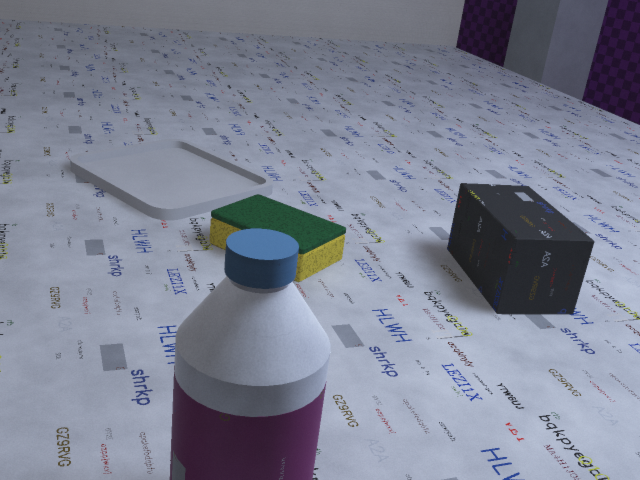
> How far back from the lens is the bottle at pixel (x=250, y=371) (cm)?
The camera is 29.4 centimeters from the bottle at pixel (x=250, y=371).
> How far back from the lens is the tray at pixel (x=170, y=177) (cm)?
The camera is 78.2 centimeters from the tray at pixel (x=170, y=177).
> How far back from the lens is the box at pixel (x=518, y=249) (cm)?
The camera is 57.2 centimeters from the box at pixel (x=518, y=249).
